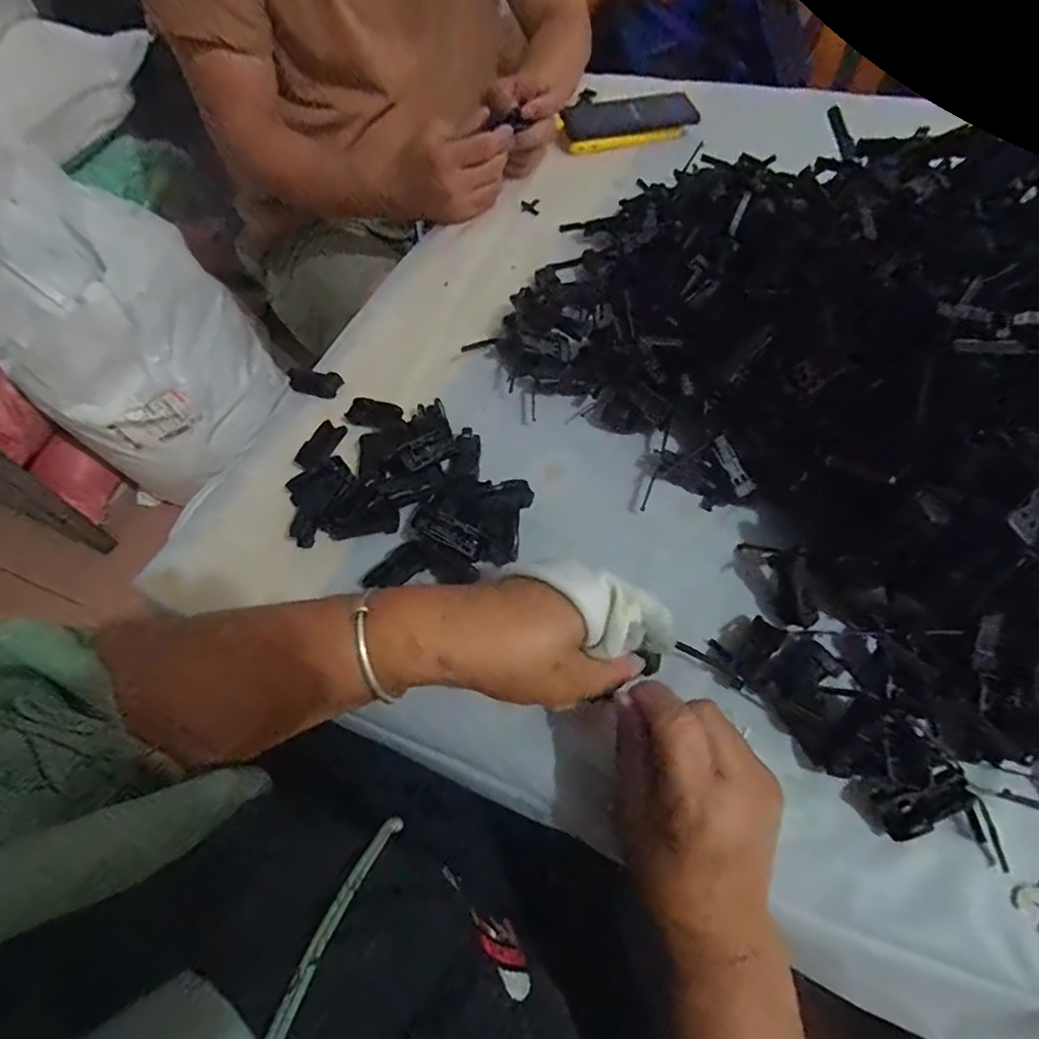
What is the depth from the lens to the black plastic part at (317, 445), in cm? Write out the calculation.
Edges: (342, 425), (303, 469)
Real size across the view ≈ 4.8 cm
Apparent size = √((342 − 303)² + (469 − 425)²) = 59 px
Focal length ≈ 560 px
Distance from the camera = focal length × real size / apparent size = 560 × 4.8 / 59 = 45.6 cm
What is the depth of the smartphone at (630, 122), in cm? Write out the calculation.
Edges: (560, 128), (700, 117)
Real size across the view ≈ 17.6 cm
Apparent size = √((700 − 560)² + (128 − 117)²) = 140 px
Distance from the camera = focal length × real size / apparent size = 560 × 17.6 / 140 = 70.4 cm
